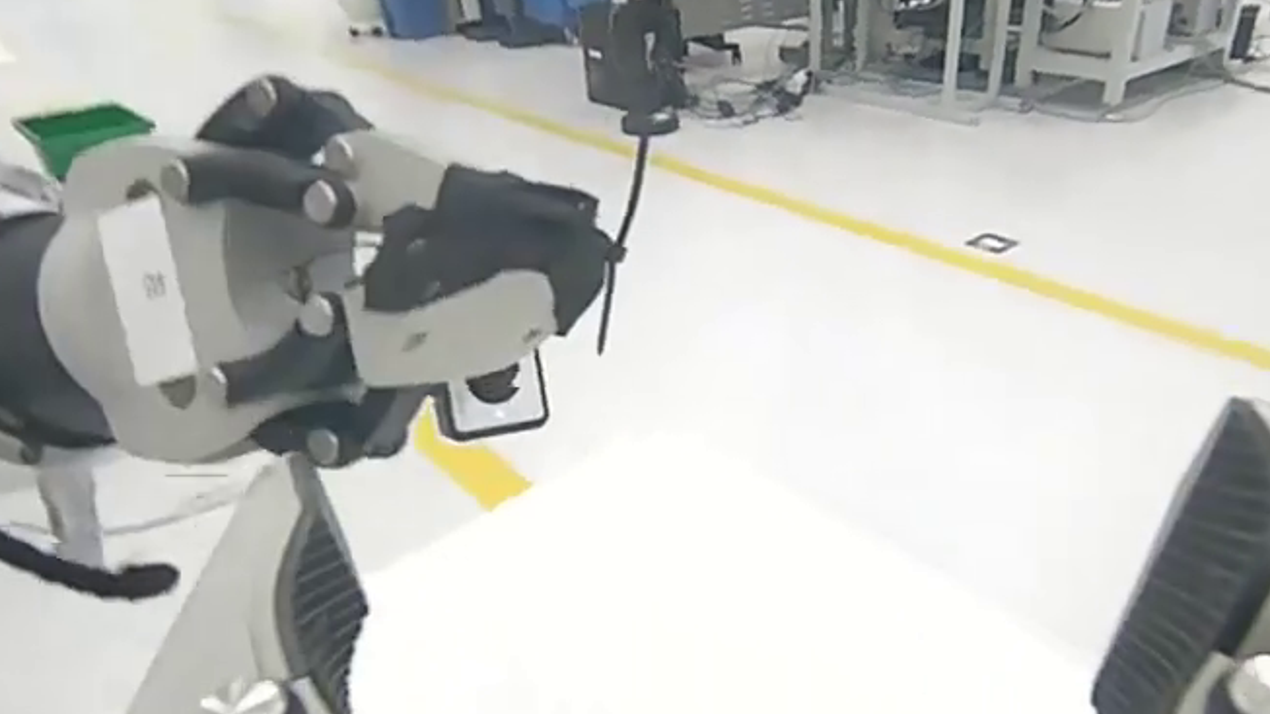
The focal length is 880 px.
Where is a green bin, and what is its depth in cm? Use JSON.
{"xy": [63, 125], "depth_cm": 212.0}
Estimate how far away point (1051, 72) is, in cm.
378.1
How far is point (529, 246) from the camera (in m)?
0.164
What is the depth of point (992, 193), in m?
2.979
